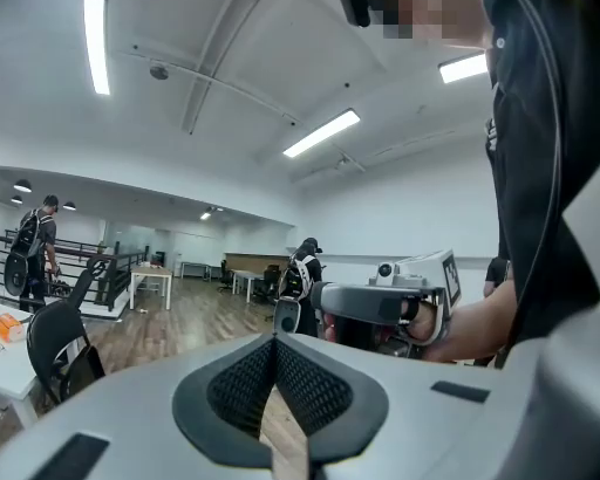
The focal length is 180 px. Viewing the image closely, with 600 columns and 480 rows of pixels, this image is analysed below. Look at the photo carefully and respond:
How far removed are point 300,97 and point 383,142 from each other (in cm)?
145.0

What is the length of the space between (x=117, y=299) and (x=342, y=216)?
4.730 m

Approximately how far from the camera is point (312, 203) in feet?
13.463

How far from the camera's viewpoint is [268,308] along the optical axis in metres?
4.256

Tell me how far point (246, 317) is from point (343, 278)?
6.914ft

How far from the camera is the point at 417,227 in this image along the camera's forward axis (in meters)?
2.518

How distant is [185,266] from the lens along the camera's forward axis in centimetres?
556.8

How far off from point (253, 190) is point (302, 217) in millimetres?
1356

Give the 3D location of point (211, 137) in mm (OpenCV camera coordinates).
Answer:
(-1609, -1984, 2823)

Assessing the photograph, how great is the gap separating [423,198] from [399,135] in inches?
40.01

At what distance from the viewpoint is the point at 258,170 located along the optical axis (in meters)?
3.584

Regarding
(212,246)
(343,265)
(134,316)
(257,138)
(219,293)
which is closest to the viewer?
(134,316)

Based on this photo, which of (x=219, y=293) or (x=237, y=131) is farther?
(x=219, y=293)

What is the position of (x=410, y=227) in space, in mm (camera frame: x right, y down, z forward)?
(1728, -199, 2597)

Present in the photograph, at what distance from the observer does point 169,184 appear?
7.808 ft

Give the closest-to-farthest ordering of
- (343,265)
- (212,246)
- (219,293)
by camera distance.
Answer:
(343,265)
(219,293)
(212,246)

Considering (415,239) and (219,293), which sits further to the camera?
(219,293)

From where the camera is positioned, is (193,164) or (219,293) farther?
(219,293)

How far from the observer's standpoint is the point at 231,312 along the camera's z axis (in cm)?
345.4

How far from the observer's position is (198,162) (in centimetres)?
273.5

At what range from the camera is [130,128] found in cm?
186.2

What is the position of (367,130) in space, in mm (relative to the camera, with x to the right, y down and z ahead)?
(1053, -1642, 2418)

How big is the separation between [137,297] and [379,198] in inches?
210.50
